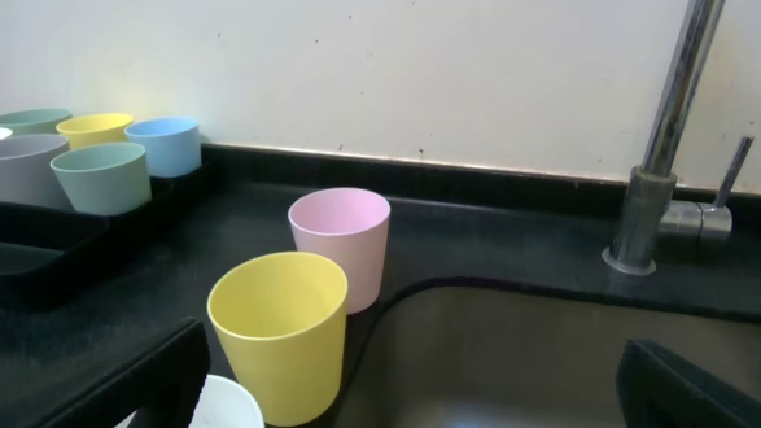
Give me the fingertip distance to the green cup @ x=101, y=173. [centimetres] A rough figure will do. Leave out the unit.
41
Give me the fingertip distance to the pink cup @ x=339, y=217. [centimetres] A rough figure will do. Leave out the unit.
27
Give me the fingertip distance to the tap @ x=655, y=215. [centimetres] A rough figure will do. Leave out the unit.
36
Give me the fingertip distance to the yellow cup @ x=278, y=297. [centimetres] A rough figure will do. Leave out the unit.
20
